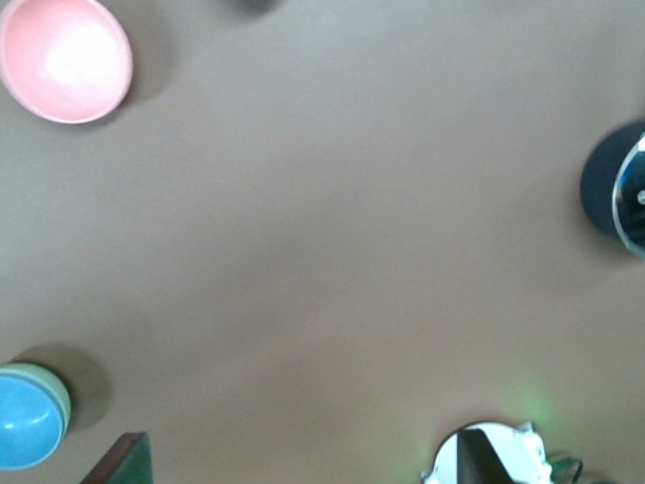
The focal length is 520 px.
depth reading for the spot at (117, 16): 59.3 cm.
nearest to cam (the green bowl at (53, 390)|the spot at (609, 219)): The spot at (609, 219).
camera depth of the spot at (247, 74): 61.1 cm.
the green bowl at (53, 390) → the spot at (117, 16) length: 47.5 cm.
